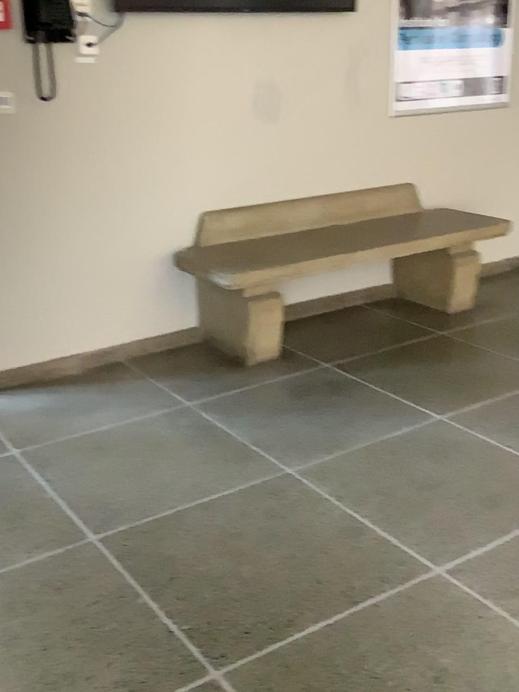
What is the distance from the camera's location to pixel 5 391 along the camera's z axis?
355cm

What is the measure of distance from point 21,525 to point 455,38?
11.1 ft

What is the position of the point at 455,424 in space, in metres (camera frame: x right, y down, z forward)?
(0.71, 0.28, 3.15)

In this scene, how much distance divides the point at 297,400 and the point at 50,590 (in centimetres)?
137

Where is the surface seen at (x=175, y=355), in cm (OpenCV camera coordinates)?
(-37, 4, 384)

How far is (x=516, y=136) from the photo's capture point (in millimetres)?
4857

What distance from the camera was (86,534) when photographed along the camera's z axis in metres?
2.50

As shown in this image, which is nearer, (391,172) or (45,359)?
(45,359)

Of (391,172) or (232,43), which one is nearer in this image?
(232,43)

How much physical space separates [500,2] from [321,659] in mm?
3815

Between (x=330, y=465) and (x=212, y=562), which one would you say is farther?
(x=330, y=465)

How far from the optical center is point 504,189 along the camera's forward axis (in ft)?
16.1

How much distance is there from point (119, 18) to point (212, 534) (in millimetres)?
2146

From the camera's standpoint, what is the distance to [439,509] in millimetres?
2598

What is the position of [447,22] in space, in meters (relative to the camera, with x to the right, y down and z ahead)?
(0.99, -1.69, 4.44)

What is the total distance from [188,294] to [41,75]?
3.86 feet

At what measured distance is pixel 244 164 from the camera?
403cm

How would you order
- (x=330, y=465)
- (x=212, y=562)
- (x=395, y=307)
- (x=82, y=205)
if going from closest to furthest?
(x=212, y=562), (x=330, y=465), (x=82, y=205), (x=395, y=307)

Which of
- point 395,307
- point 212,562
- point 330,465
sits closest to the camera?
point 212,562

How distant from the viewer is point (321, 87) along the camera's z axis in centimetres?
414

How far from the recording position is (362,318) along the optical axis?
4.25 m

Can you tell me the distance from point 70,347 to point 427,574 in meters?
2.04

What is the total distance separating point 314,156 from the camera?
4.23 meters
